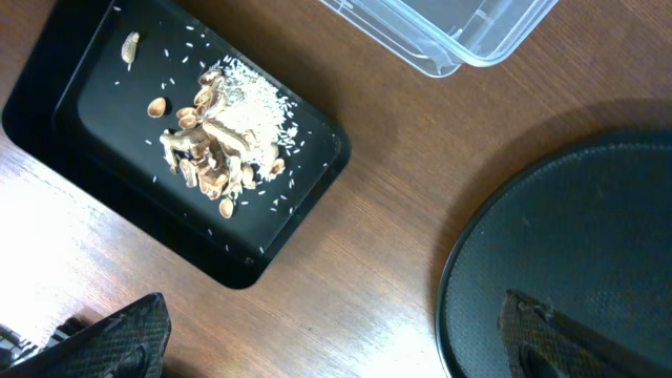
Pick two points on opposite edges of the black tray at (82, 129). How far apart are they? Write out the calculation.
Real span: about 27.8 cm
Opposite edges: (40, 37), (304, 216)
Span in pixels = sqrt((304 - 40)^2 + (216 - 37)^2) = 319 px
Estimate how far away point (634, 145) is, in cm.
31.9
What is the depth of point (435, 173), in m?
0.337
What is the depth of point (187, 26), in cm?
31.3
